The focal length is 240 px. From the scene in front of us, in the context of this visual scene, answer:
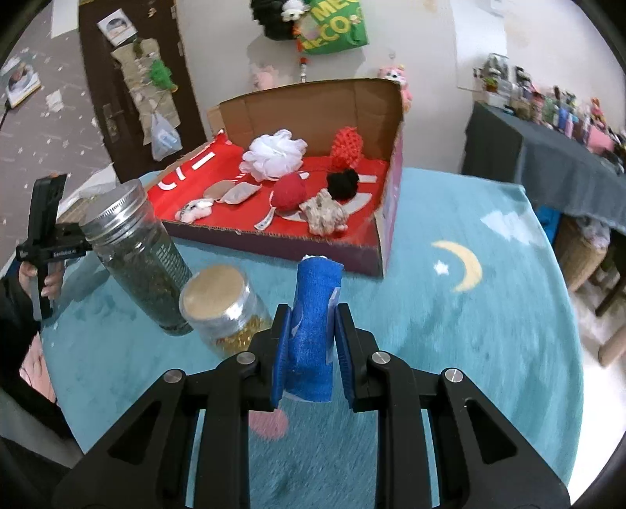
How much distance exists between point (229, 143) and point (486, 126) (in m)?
0.956

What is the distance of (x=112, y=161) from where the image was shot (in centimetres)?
98.3

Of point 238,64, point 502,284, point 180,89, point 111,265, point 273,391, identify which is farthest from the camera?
point 180,89

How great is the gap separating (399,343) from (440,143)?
1.298 m

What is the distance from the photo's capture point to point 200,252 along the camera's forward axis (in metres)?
0.265

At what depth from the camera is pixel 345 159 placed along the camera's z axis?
32.2 cm

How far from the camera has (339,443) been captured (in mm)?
108

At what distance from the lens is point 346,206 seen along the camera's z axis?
28.5cm

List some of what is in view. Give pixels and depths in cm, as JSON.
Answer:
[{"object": "teal table", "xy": [449, 313], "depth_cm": 16.1}, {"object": "rolled blue cloth", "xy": [313, 325], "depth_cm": 11.0}, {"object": "cardboard box", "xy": [273, 243], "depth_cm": 20.9}, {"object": "black pom", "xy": [343, 183], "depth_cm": 28.0}]

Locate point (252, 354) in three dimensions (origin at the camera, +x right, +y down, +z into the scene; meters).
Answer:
(-0.021, 0.038, 0.079)

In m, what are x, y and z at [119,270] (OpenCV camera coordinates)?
(-0.133, 0.014, 0.128)

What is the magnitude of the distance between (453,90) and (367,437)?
1.360 m

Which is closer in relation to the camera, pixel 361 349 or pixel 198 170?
pixel 361 349

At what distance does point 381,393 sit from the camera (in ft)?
0.213

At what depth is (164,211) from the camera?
33.1cm

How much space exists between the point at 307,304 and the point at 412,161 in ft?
4.463

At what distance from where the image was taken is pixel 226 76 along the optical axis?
125.3 cm

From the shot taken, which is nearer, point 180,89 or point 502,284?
point 502,284
